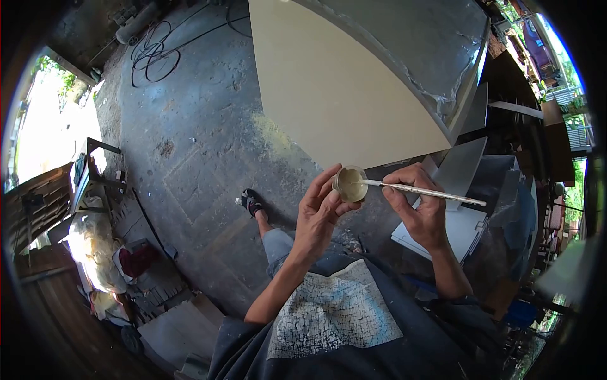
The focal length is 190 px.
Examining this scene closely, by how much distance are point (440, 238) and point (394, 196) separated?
9.6 cm

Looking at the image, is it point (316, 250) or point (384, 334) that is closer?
point (384, 334)

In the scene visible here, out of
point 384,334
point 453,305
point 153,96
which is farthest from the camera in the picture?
point 153,96

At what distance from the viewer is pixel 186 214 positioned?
4.097ft

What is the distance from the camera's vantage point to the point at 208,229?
1259 millimetres

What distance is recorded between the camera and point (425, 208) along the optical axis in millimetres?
215

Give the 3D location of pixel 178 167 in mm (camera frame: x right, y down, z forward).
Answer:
(-952, -198, 1244)

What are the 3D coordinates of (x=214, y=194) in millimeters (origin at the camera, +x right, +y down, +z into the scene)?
(-628, 9, 1268)

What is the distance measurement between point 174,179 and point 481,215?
2.23m

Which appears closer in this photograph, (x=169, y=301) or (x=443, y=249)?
(x=443, y=249)

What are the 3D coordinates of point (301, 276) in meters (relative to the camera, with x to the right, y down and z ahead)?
(-0.004, 0.151, 0.333)

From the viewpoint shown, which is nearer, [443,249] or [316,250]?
[443,249]

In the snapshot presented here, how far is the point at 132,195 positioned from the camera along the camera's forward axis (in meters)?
1.20

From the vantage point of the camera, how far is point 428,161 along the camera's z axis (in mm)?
1438

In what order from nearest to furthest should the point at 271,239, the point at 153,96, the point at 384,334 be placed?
the point at 384,334
the point at 271,239
the point at 153,96

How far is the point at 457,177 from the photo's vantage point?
3.569ft

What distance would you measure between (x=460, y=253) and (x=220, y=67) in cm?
221.4

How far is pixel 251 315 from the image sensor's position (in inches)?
12.93

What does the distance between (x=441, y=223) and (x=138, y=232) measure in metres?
1.90

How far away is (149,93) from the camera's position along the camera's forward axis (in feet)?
3.94

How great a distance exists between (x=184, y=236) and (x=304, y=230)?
4.385 ft

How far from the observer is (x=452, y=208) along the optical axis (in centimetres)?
96.2

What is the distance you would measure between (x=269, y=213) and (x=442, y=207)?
3.872 ft
